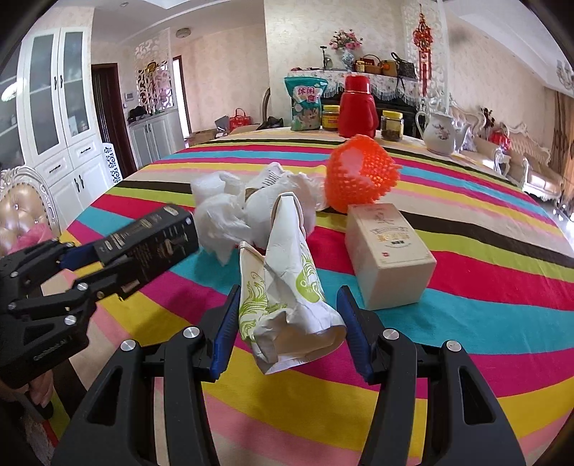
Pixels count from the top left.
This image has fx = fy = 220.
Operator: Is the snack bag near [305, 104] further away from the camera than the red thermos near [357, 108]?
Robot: Yes
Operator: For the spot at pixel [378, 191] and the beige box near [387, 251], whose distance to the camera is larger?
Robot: The spot at pixel [378, 191]
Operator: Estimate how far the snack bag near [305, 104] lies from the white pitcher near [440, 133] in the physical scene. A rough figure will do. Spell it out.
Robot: Fifty-one centimetres
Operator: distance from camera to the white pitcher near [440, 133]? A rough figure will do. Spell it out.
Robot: Fifty-four centimetres
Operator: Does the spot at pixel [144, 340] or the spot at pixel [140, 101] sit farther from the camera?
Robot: The spot at pixel [140, 101]
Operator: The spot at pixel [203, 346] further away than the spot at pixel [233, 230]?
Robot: No
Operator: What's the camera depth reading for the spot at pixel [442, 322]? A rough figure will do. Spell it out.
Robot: Fifteen centimetres
